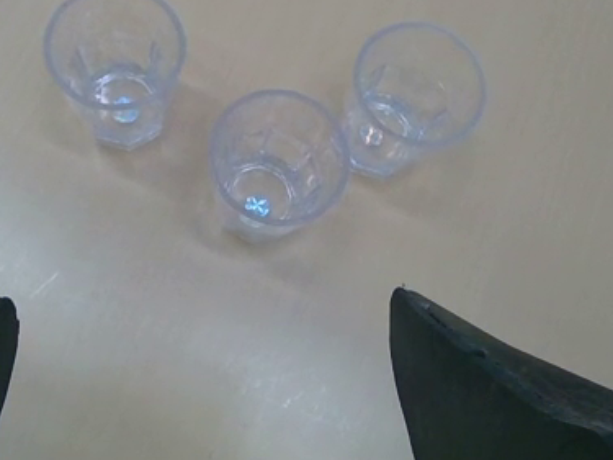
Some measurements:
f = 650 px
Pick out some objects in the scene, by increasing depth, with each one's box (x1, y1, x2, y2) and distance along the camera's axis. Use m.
clear plastic cup: [209, 90, 350, 242], 0.343 m
clear plastic cup: [342, 23, 487, 178], 0.352 m

